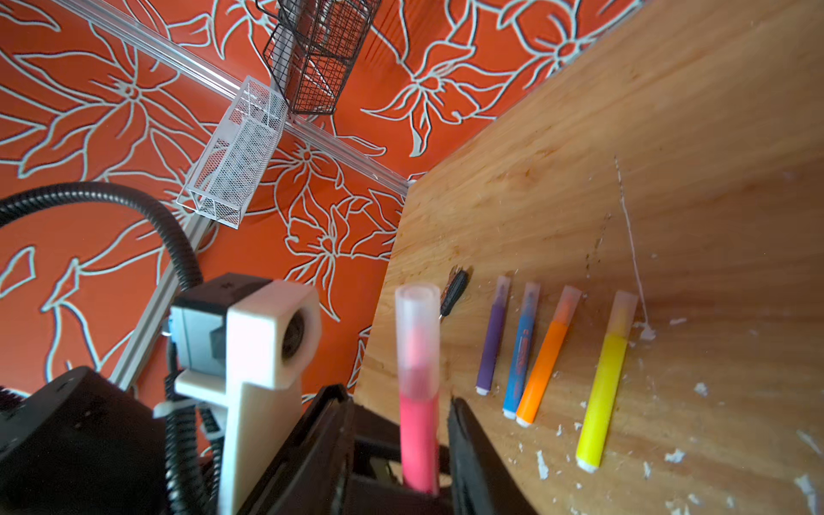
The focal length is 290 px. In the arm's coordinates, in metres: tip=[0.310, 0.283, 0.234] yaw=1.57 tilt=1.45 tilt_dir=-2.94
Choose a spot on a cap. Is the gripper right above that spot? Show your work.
Cap: pixel (416, 329)
Spot straight below the gripper: (430, 421)
Gap right in the image ≈ 0.020 m (measured in the arm's xy plane; from this camera angle, the point appears left of the landing spot)
Gap up in the image ≈ 0.017 m
Image right, in the arm's axes = (cos(yaw), sin(yaw)) = (cos(1.57), sin(1.57)) = (0.001, 1.000)
Image up, in the arm's axes = (-sin(yaw), cos(yaw)) = (-1.000, 0.001)
Move = gap right × image right + gap up × image up = 0.020 × (0.001, 1.000) + 0.017 × (-1.000, 0.001) = (-0.017, 0.020) m
Goal = tip + move = (0.310, 0.283) + (-0.017, 0.020) = (0.293, 0.303) m
Distance to move = √((-0.017)² + 0.020²) = 0.026 m
Lined up (within 0.02 m)? 0.026 ≥ 0.02, so no
